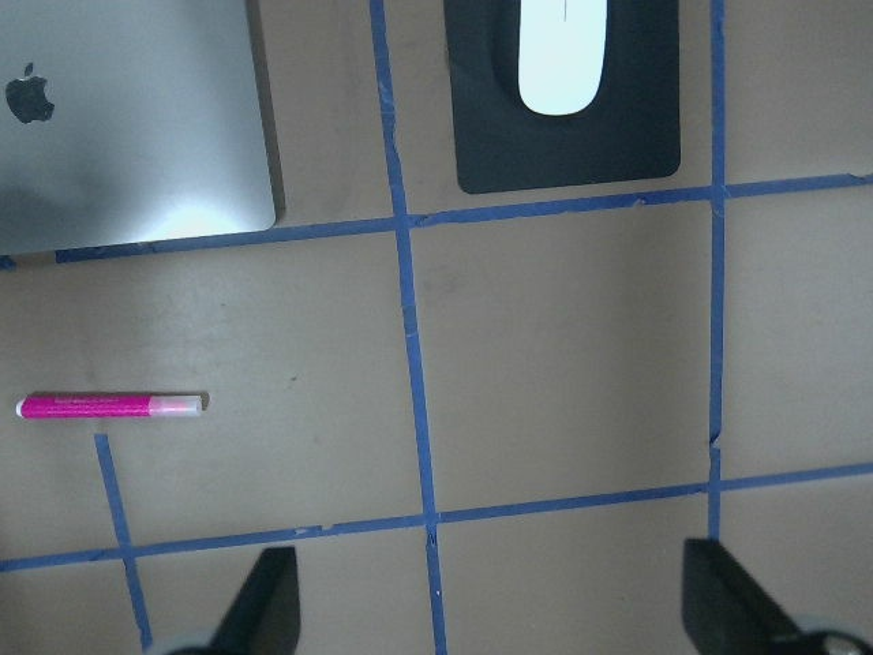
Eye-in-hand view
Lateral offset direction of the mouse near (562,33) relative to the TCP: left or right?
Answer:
right
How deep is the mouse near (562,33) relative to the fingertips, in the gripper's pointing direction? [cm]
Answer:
about 28.7 cm
